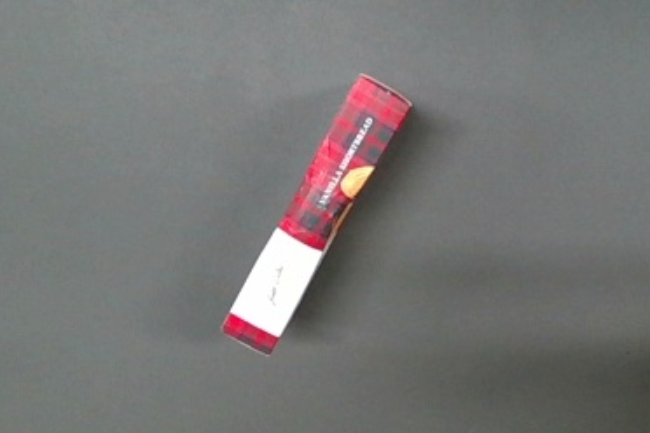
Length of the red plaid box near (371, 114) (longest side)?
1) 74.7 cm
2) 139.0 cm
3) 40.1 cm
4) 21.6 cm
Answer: 4) 21.6 cm
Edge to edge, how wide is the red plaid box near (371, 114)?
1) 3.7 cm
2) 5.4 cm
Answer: 1) 3.7 cm
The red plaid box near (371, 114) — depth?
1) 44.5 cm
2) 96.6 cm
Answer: 1) 44.5 cm
